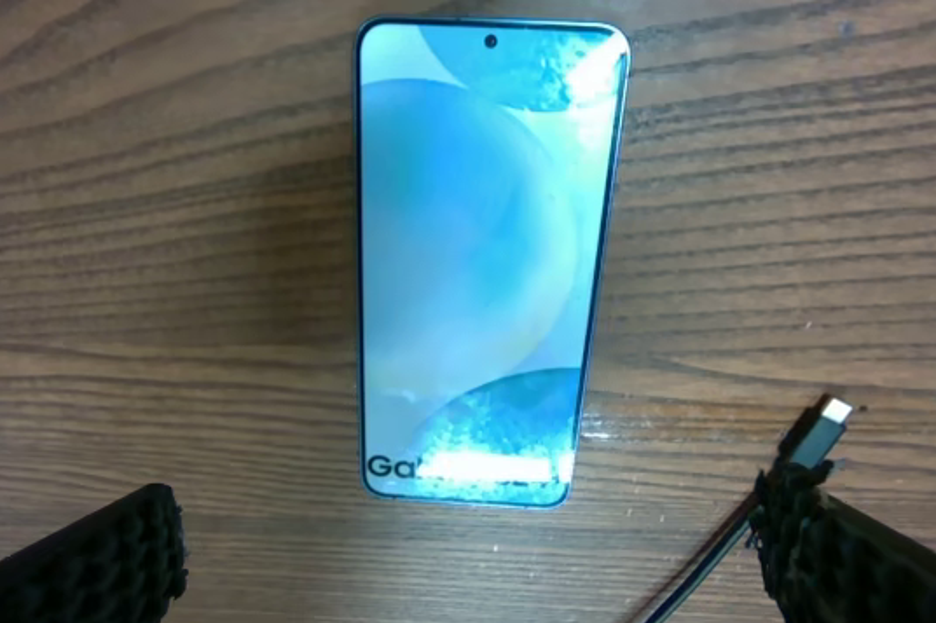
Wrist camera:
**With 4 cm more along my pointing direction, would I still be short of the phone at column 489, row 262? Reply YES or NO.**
YES

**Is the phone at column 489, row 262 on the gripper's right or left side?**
Confirmed: right.

